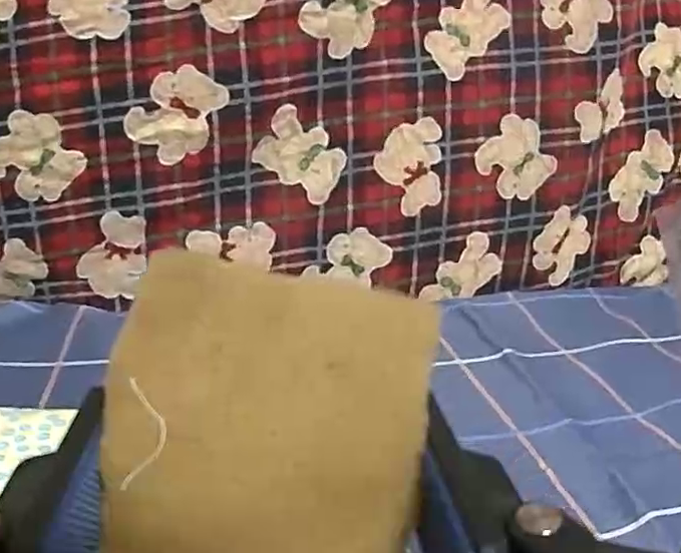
Along the viewing direction, how far away is point (189, 69), in metres?
Answer:
Maybe 0.410 m.
Along the viewing direction, how far away is the sponge @ (272, 444), in metres?
Answer:
Maybe 0.098 m.
Along the viewing direction, how far away is point (233, 32), in metres?
Answer:
Maybe 0.409 m.
Along the viewing direction, how far away is point (578, 544), in metres?
Answer:
Maybe 0.073 m.
